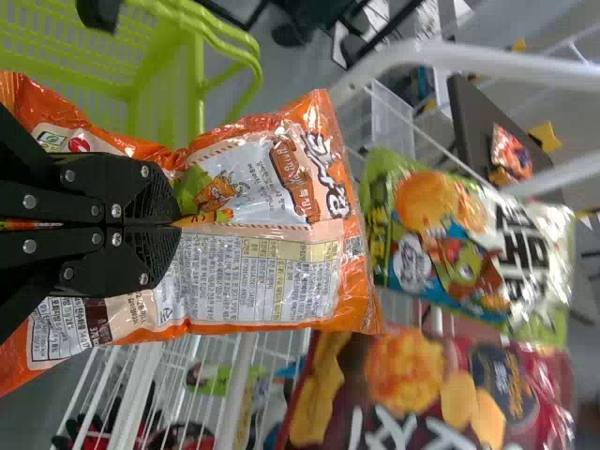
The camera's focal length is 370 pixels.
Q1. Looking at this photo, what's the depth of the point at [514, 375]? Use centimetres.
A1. 30.4 cm

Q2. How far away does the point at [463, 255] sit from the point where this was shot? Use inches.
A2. 14.3 in

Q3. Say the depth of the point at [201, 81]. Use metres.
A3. 0.434 m

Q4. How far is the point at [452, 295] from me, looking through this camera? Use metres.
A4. 0.357 m

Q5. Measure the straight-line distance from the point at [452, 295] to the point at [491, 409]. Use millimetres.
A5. 104 mm

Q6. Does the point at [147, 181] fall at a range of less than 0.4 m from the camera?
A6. Yes

